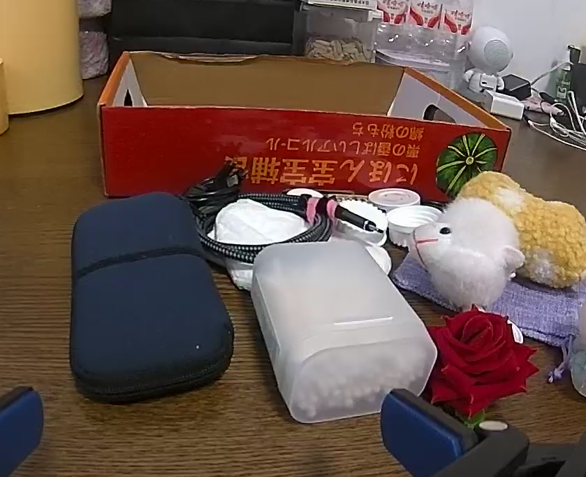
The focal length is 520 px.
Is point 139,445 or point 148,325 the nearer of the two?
point 139,445

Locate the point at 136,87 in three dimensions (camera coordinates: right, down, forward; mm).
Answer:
(-163, -165, 522)

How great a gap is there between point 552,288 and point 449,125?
14.9 cm

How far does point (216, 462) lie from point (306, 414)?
4.3 cm

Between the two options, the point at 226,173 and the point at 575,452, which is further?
the point at 226,173

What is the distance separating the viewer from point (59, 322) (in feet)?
0.810

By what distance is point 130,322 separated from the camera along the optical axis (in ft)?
0.711

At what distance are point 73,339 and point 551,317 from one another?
27.4 cm

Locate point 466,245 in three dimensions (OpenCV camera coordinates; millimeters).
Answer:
(96, 3, 276)

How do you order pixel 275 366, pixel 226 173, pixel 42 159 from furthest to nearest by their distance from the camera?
pixel 42 159
pixel 226 173
pixel 275 366

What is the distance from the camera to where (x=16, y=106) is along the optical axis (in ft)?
1.719

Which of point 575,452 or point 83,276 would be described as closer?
point 575,452

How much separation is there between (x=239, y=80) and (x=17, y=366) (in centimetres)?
43.2

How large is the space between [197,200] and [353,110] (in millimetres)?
334

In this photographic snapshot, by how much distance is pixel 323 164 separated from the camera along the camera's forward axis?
39.1 centimetres

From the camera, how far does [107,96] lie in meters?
0.354

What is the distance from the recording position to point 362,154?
392mm

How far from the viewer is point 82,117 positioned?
53.6 cm

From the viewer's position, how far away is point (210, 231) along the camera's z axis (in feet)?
1.097

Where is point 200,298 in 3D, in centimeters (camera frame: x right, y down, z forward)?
(-4.2, 2.7, 23.4)

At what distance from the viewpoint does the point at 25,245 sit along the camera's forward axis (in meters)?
0.304

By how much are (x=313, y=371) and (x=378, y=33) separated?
707 mm

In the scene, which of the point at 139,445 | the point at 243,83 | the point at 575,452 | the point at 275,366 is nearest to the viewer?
the point at 575,452
